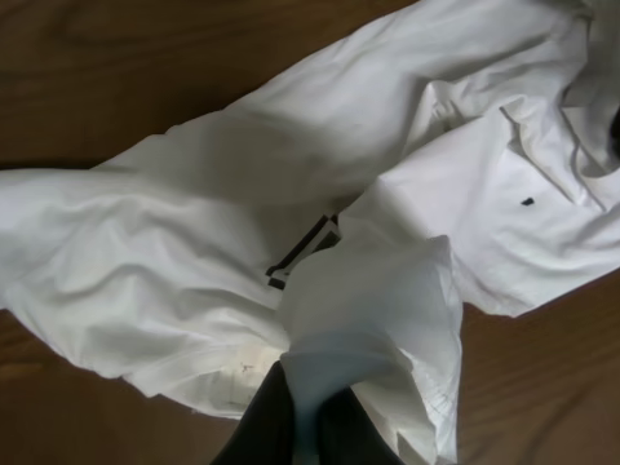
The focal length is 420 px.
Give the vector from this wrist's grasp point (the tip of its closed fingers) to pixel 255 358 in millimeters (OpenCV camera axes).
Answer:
(-37, 57, 205)

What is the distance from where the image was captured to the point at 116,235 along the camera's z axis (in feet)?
0.994

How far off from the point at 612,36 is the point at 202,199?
373 millimetres

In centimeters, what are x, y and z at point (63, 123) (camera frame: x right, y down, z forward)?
(-19.7, -8.7, 33.1)

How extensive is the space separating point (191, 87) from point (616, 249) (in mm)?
365

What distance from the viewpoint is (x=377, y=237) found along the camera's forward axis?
0.325 metres

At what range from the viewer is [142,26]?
0.350 m

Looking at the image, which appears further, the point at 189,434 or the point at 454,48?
the point at 454,48

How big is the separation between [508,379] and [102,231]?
32.3 centimetres

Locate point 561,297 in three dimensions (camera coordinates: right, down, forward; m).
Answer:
(0.200, 0.052, 0.333)

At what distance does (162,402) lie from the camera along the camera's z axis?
302 millimetres

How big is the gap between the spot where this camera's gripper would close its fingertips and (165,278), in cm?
23.1

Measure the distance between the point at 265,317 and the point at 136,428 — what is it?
0.403 ft

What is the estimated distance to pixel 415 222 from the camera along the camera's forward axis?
1.085 feet

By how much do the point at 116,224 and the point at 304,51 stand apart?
0.207 meters

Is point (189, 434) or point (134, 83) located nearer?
point (189, 434)

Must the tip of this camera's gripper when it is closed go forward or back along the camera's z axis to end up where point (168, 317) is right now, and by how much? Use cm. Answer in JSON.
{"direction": "forward", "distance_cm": 19.9}

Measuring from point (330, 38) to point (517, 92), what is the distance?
162 mm

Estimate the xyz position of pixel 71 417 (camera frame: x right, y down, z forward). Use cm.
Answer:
(-17.1, 13.3, 29.6)

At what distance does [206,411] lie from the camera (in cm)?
29.4

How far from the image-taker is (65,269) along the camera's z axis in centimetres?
29.8

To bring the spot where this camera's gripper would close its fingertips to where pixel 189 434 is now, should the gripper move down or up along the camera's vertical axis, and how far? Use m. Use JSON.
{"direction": "down", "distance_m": 0.112}

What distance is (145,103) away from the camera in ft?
1.110

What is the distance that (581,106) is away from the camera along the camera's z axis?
0.343 meters
